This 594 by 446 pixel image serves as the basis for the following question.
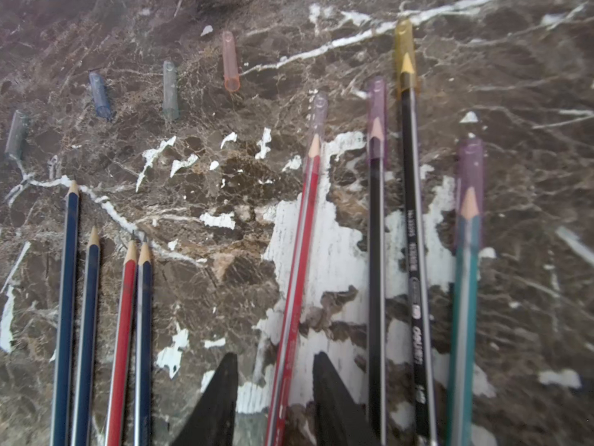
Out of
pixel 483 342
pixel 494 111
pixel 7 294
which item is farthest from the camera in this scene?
pixel 7 294

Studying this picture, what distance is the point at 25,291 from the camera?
15.2 cm

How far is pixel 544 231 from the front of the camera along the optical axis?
111 mm

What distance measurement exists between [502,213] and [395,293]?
0.055 m

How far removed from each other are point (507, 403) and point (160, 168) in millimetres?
202

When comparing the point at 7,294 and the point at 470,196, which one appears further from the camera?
the point at 7,294

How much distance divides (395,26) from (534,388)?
172 millimetres

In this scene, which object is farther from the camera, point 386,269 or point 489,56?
point 489,56

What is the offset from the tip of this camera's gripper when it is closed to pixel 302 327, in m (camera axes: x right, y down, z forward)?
(0.011, -0.006, 0.022)

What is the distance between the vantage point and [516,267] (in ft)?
0.359

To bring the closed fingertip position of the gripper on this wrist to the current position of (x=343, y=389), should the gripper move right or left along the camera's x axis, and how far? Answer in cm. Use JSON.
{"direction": "right", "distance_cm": 2.3}

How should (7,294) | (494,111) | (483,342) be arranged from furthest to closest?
(7,294) → (494,111) → (483,342)

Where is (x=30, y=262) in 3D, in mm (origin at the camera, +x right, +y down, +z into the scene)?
(-190, 26, 158)

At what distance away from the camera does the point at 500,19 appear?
144 mm

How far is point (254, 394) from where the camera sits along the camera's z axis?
0.364ft

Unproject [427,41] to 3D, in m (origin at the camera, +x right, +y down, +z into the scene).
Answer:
(0.072, -0.095, 0.149)

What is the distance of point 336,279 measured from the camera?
12.0 centimetres

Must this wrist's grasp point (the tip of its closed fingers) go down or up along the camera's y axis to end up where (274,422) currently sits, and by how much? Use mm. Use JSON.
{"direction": "down", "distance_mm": 26}

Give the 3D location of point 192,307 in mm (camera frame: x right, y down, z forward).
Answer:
(-56, 42, 128)

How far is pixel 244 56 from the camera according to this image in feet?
0.572

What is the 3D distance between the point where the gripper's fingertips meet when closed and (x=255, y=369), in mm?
25

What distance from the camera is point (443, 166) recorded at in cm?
12.7

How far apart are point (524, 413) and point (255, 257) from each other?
0.116m

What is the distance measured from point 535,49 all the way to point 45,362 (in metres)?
0.310

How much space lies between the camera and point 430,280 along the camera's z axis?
11.3 cm

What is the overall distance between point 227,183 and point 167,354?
0.304 ft

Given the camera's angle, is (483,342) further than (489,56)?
No
